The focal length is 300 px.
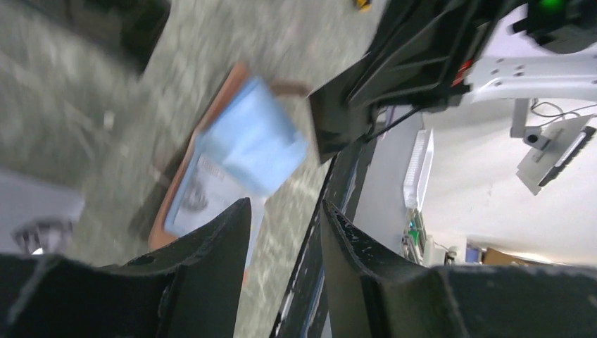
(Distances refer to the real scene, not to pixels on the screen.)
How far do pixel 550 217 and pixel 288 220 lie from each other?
194.1 centimetres

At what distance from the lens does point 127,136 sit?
0.183 meters

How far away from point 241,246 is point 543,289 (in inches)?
3.95

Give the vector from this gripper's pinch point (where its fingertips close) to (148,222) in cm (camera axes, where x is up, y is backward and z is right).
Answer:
(-1.7, -4.9, -9.2)

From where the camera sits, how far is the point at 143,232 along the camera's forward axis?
7.70 inches

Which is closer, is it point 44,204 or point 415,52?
point 44,204

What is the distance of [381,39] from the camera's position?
0.202 meters

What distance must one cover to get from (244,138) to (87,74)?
11.0 centimetres

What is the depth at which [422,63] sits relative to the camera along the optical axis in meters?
0.214

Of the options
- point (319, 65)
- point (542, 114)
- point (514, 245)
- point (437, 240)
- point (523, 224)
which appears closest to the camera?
point (319, 65)

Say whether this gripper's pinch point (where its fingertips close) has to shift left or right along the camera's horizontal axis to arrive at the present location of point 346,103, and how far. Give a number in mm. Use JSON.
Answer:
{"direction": "right", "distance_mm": 40}

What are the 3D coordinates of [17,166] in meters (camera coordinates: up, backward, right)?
(0.002, -0.140, -0.131)

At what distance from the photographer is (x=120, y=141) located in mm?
179

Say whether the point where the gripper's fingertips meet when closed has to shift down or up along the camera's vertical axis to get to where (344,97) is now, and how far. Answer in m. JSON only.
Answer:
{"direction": "up", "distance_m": 0.069}

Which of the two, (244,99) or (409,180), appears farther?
(409,180)

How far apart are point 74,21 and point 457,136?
1.409 m

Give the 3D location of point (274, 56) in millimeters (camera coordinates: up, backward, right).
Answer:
(114, -302, -23)

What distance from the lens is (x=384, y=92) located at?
0.225 m

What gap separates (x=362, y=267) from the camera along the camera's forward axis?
70 millimetres

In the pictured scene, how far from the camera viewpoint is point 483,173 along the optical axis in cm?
147.7

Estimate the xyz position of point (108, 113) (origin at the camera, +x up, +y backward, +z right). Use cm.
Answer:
(3.3, -17.3, -10.8)

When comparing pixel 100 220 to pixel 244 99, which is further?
pixel 244 99

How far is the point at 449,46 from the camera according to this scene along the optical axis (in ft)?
0.694

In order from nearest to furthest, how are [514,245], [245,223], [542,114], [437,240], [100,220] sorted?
[245,223] < [100,220] < [542,114] < [514,245] < [437,240]

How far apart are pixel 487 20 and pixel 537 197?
173.0 centimetres

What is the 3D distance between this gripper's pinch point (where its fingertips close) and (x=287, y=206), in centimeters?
19.1

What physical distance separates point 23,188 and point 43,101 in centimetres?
4.4
